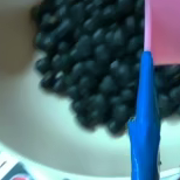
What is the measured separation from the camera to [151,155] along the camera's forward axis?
88 millimetres

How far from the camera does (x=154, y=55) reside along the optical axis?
0.13 meters

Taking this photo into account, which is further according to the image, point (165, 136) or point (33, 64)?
point (33, 64)

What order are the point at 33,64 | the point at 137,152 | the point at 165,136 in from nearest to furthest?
the point at 137,152 → the point at 165,136 → the point at 33,64

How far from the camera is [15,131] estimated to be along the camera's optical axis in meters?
0.18

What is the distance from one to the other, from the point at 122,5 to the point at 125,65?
0.03 meters

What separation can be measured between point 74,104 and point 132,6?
0.203 ft

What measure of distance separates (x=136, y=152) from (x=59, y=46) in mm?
136

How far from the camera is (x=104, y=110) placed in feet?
0.67

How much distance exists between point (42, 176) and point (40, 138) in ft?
0.19

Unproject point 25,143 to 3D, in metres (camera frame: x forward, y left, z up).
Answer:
(0.170, 0.027, -0.023)

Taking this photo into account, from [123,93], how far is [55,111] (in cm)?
4.0

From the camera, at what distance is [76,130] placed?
0.21 meters

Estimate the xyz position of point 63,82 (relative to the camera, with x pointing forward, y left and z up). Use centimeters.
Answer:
(21.5, 1.4, 0.4)

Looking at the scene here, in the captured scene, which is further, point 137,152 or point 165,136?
point 165,136

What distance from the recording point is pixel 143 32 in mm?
198

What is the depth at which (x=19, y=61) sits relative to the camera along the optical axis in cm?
22.1

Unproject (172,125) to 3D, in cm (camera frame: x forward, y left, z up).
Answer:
(19.8, -4.4, -1.9)

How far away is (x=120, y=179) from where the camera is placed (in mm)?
141

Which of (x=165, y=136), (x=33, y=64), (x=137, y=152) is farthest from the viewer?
(x=33, y=64)

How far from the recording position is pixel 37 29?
230 millimetres
